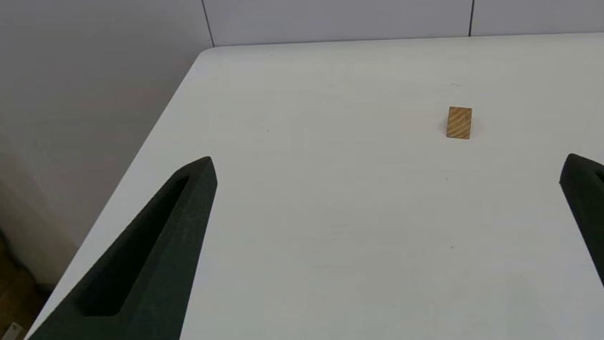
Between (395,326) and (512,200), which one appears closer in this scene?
(395,326)

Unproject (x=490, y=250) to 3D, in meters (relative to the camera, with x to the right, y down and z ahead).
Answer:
(0.156, 0.066, 0.361)

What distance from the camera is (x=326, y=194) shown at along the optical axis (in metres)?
0.441

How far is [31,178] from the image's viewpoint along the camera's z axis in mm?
1011

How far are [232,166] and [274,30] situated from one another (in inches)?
12.33

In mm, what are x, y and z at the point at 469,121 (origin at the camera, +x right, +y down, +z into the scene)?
(182, -53, 483)

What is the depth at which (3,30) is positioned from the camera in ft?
2.590

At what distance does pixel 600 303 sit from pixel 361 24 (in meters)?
0.522

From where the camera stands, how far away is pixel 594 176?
10.2cm

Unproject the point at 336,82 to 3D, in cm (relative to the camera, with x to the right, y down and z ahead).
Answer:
(4.7, -11.6, 61.6)

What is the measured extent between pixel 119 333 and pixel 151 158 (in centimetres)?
47.0

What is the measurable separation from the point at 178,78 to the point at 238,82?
20.0cm

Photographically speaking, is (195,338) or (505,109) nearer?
(195,338)

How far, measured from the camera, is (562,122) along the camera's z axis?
489mm

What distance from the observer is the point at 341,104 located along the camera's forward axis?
0.571 meters

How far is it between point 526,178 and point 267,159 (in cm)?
26.5

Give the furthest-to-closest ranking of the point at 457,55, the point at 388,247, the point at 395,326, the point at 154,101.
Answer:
the point at 154,101 → the point at 457,55 → the point at 388,247 → the point at 395,326

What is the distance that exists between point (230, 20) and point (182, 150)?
0.284 metres

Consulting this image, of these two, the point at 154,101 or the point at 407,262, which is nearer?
the point at 407,262

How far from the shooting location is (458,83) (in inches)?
22.85

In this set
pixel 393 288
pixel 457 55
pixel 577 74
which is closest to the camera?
pixel 393 288

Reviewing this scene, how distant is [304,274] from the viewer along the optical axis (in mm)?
367

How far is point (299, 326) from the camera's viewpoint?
1.083ft
